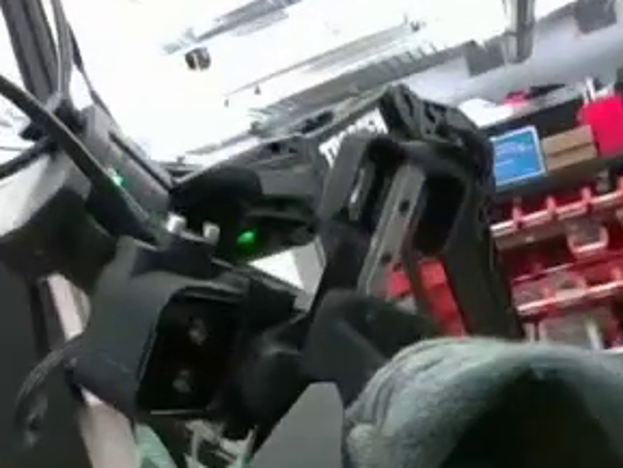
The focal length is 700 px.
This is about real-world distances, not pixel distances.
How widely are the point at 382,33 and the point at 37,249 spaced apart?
15.173 feet

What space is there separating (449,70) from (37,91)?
481.9cm

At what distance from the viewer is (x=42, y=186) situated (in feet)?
0.923

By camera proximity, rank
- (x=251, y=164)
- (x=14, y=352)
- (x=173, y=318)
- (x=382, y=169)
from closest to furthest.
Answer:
(x=173, y=318)
(x=382, y=169)
(x=251, y=164)
(x=14, y=352)

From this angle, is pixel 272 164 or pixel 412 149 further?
pixel 272 164

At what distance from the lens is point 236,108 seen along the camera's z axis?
16.676 ft

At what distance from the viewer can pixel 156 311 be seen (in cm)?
22.5

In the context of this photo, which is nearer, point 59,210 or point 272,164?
point 59,210

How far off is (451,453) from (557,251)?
7.312 feet

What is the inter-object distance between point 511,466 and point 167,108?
15.989 ft

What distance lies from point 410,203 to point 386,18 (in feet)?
14.642

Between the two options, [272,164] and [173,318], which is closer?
[173,318]

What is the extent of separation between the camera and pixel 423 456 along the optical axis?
76 millimetres

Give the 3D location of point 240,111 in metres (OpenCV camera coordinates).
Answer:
(-0.518, -0.878, 5.121)

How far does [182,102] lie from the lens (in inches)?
189.33

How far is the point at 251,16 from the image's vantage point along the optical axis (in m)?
4.322

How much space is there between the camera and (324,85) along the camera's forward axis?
5106 millimetres

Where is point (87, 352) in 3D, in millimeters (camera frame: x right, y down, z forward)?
(-77, 41, 235)

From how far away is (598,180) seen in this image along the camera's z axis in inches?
82.53

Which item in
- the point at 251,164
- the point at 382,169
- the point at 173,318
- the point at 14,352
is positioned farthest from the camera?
the point at 14,352

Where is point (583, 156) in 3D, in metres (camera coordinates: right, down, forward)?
(0.801, -0.225, 2.106)

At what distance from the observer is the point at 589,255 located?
6.975 ft
